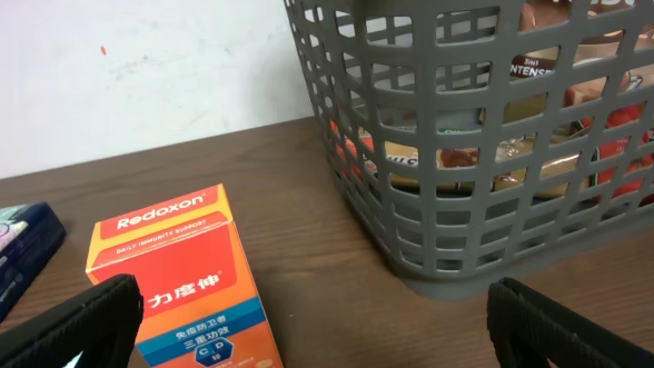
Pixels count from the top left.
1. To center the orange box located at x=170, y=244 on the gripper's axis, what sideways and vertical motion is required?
Left: 67mm / down: 33mm
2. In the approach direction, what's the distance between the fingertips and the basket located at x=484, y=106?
95mm
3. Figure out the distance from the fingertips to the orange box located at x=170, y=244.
99mm
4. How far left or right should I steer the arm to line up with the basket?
Right: 80mm
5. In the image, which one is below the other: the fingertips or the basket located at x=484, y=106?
The fingertips
